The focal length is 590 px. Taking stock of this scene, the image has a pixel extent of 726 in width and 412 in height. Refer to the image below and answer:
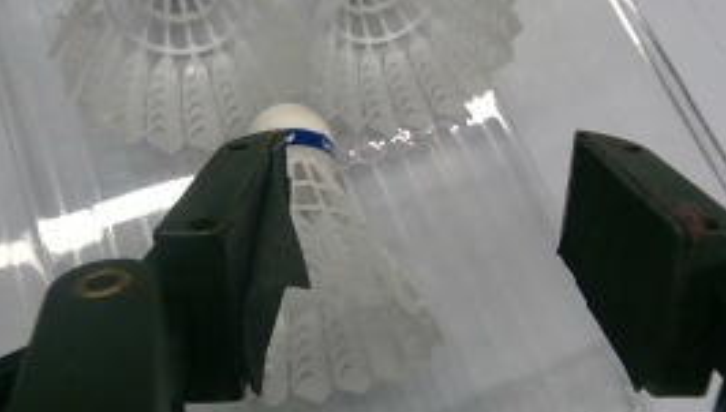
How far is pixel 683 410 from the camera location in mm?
178

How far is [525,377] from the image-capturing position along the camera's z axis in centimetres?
17.7

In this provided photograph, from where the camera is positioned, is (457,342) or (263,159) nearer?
(263,159)

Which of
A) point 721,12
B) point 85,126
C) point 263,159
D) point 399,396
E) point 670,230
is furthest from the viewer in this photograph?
point 721,12

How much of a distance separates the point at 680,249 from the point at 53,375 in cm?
7.7

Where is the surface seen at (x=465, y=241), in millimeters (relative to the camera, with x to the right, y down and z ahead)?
(33, 11, 190)

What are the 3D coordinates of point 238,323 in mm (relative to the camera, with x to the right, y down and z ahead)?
(-17, 16, 84)

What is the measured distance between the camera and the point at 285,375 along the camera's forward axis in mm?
169

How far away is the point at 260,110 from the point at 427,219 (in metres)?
0.064

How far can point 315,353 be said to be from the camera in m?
0.169

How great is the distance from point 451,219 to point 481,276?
2.1 cm

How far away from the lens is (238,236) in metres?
0.085

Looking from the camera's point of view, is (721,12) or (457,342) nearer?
(457,342)

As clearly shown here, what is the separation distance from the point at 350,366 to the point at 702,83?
16.9 centimetres

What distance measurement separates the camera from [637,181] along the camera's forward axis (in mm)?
89

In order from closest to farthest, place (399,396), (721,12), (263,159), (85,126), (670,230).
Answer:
(670,230) < (263,159) < (399,396) < (85,126) < (721,12)

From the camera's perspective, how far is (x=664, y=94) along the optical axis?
0.214 meters

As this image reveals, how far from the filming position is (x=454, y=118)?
0.669ft

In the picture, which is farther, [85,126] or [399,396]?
[85,126]

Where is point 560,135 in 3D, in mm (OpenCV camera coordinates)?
(70, -25, 205)

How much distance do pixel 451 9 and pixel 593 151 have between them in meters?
0.108

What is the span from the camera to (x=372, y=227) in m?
0.189

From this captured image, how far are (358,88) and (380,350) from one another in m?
0.085
